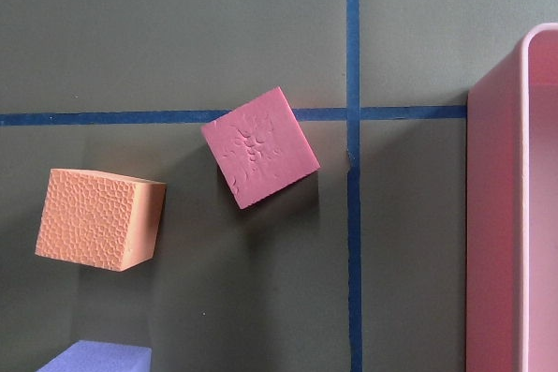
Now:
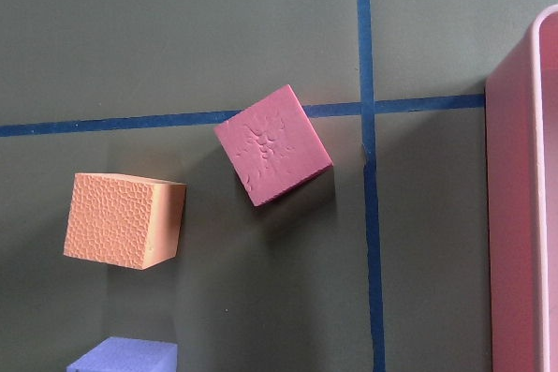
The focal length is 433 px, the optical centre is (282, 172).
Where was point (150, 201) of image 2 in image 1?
[131, 201]
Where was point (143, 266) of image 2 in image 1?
[121, 268]
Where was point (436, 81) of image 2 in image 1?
[421, 91]
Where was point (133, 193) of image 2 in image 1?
[113, 192]
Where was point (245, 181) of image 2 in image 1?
[232, 183]
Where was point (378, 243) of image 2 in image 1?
[359, 248]
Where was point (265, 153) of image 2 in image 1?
[253, 155]
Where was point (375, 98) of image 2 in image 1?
[361, 105]
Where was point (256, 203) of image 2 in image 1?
[241, 206]
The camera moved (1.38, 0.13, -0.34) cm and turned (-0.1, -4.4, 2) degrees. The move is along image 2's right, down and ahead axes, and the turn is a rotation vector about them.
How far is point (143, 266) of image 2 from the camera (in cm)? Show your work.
Match in image 1: (121, 268)
Lens distortion: small
Without the rotation = (121, 268) rotated by (0.1, 4.4, -2) degrees = (161, 270)
Shift in x = 161 - 143 = 18 px
Pixels from centre = 161 - 282 = -121 px
Depth = (focal length · move right - pixels from centre · move ahead) / shift = (433 · 1.38 - (-121) · (-0.34)) / 18 = (597.54 - 41.14) / 18 = 556.4 / 18 = 30.9 cm
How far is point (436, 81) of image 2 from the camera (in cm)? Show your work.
Match in image 1: (421, 91)
Lens distortion: small
Without the rotation = (421, 91) rotated by (0.1, 4.4, -2) degrees = (456, 82)
Shift in x = 456 - 436 = 20 px
Pixels from centre = 456 - 282 = 174 px
Depth = (focal length · move right - pixels from centre · move ahead) / shift = (433 · 1.38 - 174 · (-0.34)) / 20 = (597.54 - (-59.16)) / 20 = 656.7 / 20 = 32.8 cm
